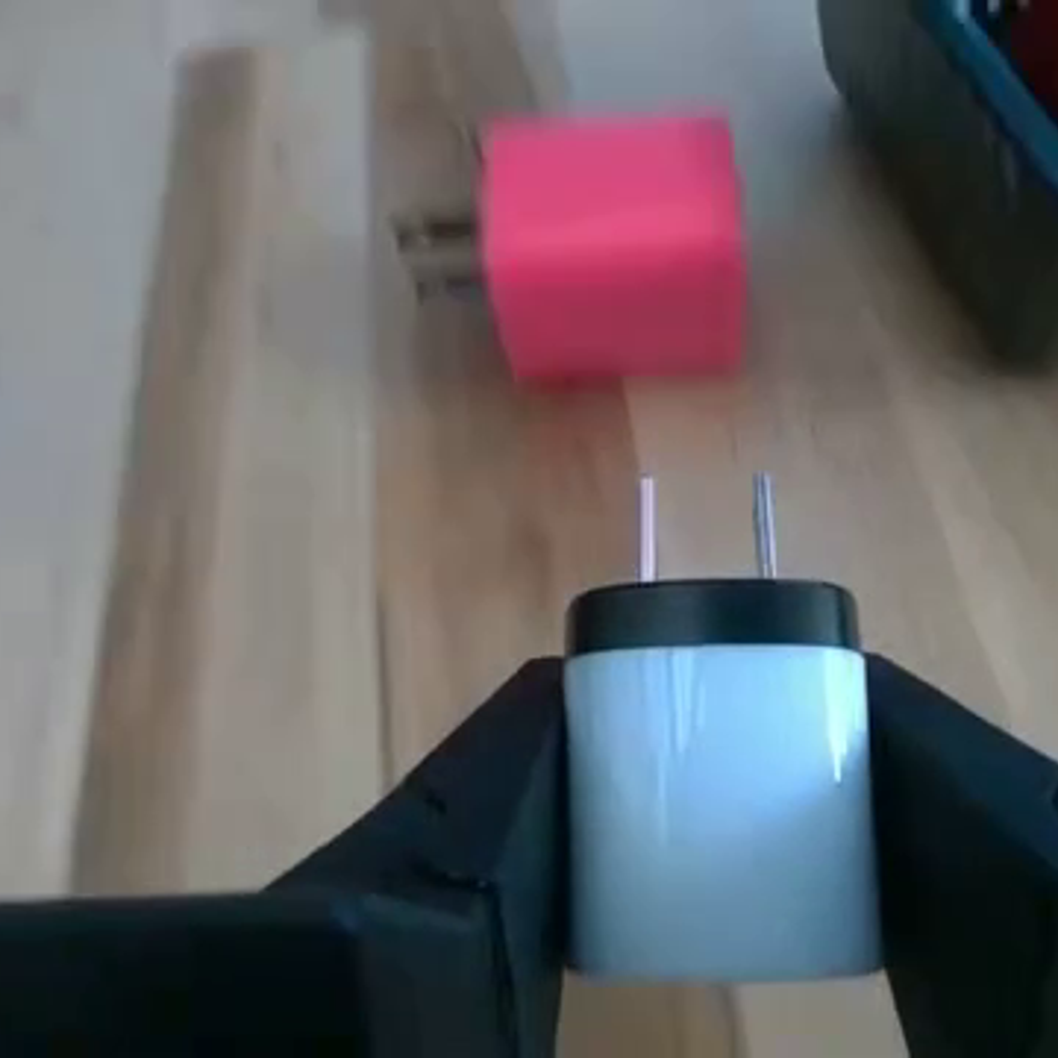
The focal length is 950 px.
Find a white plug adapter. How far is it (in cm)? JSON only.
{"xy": [721, 839], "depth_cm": 7.9}
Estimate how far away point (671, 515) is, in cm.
15.3
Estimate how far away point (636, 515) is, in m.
0.15
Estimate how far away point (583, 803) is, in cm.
8.3
